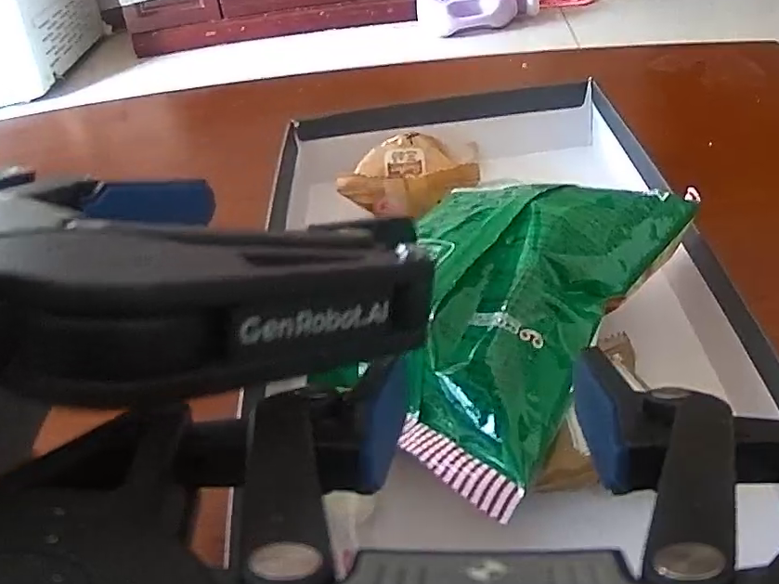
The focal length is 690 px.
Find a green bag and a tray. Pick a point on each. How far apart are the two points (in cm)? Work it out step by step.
Green bag: pixel (525, 311), depth: about 20.1 cm
Tray: pixel (734, 339), depth: about 23.2 cm
Gap across the image: about 7.9 cm
Depth gap = 23.2 - 20.1 = 3.1 cm
Distance = sqrt(gap across the image^2 + depth gap^2) = sqrt(7.9^2 + 3.1^2) = 8.5 cm
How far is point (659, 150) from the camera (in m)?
0.393
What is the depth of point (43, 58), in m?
1.772
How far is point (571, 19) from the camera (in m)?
1.902
